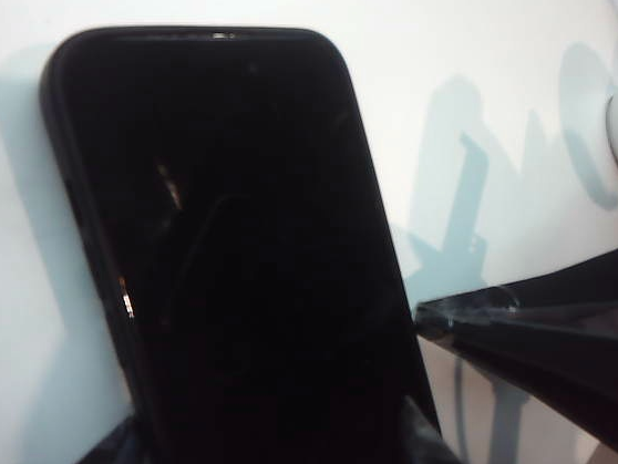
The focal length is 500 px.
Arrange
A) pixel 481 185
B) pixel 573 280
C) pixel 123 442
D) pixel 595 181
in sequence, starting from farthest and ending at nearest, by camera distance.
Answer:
pixel 595 181, pixel 481 185, pixel 573 280, pixel 123 442

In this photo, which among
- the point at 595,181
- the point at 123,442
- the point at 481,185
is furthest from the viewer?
the point at 595,181

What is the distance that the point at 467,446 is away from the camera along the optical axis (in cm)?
17.8

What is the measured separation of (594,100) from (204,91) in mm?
265

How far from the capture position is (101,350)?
103 millimetres

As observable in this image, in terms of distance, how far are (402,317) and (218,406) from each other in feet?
0.192

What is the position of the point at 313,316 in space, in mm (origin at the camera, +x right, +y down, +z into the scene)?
(1, 20, 119)

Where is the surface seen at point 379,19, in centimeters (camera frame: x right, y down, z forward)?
(2.4, -7.2, 17.1)

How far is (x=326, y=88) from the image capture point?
12.9cm

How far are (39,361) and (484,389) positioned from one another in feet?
0.501

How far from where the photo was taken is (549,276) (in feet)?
0.445

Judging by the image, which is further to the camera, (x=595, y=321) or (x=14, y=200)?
(x=595, y=321)

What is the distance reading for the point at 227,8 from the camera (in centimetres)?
13.1

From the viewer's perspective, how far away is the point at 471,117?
202mm

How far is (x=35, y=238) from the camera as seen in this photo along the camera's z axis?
9.8 cm

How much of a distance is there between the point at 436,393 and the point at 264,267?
0.091 metres

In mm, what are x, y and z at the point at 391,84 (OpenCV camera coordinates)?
(28, -51, 171)

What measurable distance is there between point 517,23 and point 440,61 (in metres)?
0.074

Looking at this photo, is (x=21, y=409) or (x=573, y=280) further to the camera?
(x=573, y=280)

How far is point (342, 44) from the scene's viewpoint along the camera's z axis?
158mm

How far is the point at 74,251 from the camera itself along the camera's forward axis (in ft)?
0.333

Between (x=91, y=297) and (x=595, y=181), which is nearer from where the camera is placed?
(x=91, y=297)

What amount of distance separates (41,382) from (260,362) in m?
0.042
